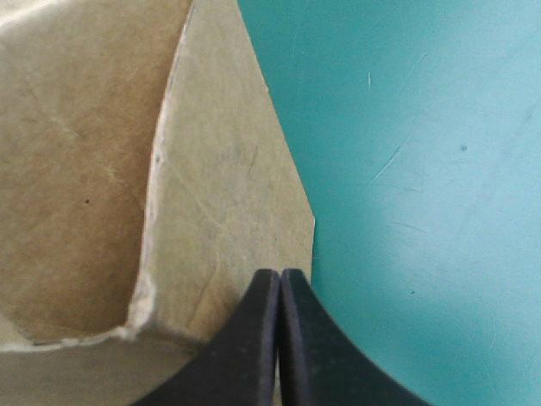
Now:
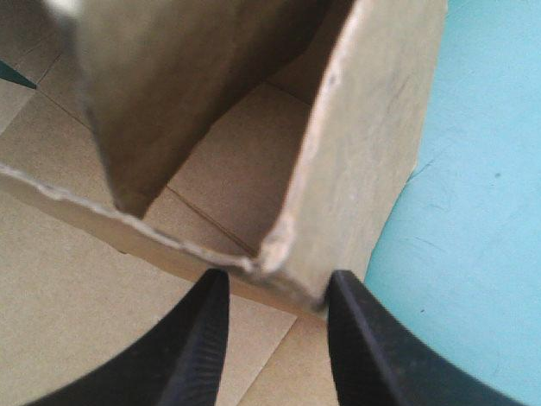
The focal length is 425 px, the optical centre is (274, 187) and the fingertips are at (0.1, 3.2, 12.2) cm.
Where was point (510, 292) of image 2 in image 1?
[497, 258]
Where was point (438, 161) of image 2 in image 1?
[406, 145]
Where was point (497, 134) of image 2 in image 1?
[458, 108]
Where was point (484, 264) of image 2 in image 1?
[464, 237]
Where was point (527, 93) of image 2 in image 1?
[479, 66]
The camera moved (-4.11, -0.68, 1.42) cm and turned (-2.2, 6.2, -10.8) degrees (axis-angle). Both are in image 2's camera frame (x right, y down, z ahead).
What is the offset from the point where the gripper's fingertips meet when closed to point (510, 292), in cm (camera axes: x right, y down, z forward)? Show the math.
In image 1: (497, 258)
Lens distortion: small
Corrected for the turn = (497, 258) rotated by (2.2, -6.2, 10.8) degrees = (426, 273)
Disparity in x = 426 - 510 = -84 px
Pixels from centre = 426 - 274 = 152 px
Depth = (focal length · move right - pixels from centre · move ahead) / disparity = (425 · (-4.11) - 152 · 1.42) / (-84) = (-1746.75 - 215.84) / (-84) = -1962.59 / (-84) = 23.4 cm
Right of the camera ≈ 12.8 cm
Down from the camera ≈ 5.7 cm
Offset = (right, down, depth) - fingertips = (12.8, 5.7, 23.4) - (0.1, 3.2, 12.2) = (12.7, 2.5, 11.2) cm
Would closing now pinch that exact spot? no
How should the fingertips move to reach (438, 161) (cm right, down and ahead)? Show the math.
In image 1: (406, 145)
Lens distortion: small
Corrected for the turn = (406, 145) rotated by (2.2, -6.2, 10.8) degrees = (364, 151)
Disparity in x = 364 - 438 = -74 px
Pixels from centre = 364 - 274 = 90 px
Depth = (focal length · move right - pixels from centre · move ahead) / disparity = (425 · (-4.11) - 90 · 1.42) / (-74) = (-1746.75 - 127.8) / (-74) = -1874.55 / (-74) = 25.3 cm
Right of the camera = (x - centre x) · depth / focal length = (438 - 274) · 25.3 / 425 = 9.8 cm
Down from the camera = (y - centre y) · depth / focal length = (161 - 187) · 25.3 / 425 = -1.5 cm
Offset = (right, down, depth) - fingertips = (9.8, -1.5, 25.3) - (0.1, 3.2, 12.2) = (9.7, -4.7, 13.1) cm
Would closing now pinch that exact spot? no
